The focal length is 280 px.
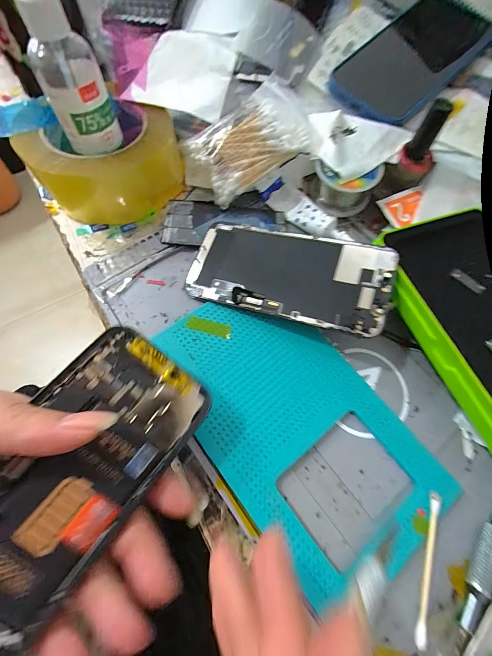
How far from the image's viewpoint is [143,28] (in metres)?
0.330

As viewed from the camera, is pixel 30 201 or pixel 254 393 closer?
pixel 254 393

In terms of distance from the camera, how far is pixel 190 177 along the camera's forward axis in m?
0.270

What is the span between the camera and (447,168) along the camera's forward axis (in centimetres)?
24.3

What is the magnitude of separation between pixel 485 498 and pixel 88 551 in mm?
222

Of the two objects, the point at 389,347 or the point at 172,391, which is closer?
the point at 172,391

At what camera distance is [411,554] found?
0.151 m

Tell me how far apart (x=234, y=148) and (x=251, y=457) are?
0.231 m

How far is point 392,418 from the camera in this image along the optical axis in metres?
0.182

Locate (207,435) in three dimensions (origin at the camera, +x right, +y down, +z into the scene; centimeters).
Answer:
(-2.3, 6.6, 17.2)

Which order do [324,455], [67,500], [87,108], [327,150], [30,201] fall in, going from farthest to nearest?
[30,201], [327,150], [87,108], [324,455], [67,500]

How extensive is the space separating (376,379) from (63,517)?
0.642ft

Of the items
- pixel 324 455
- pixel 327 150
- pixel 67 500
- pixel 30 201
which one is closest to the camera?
pixel 67 500

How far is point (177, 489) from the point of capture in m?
0.149

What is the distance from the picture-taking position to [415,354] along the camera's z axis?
0.208 meters

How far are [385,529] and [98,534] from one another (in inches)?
6.05

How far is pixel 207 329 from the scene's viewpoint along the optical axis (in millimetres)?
203

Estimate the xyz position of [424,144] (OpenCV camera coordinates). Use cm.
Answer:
(14.4, -14.7, 22.7)

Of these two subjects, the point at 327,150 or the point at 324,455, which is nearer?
the point at 324,455

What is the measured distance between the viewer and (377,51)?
265 mm

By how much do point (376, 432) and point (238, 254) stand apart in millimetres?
159

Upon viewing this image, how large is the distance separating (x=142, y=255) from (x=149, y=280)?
0.96 inches

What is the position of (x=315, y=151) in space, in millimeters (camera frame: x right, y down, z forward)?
(58, -145, 237)
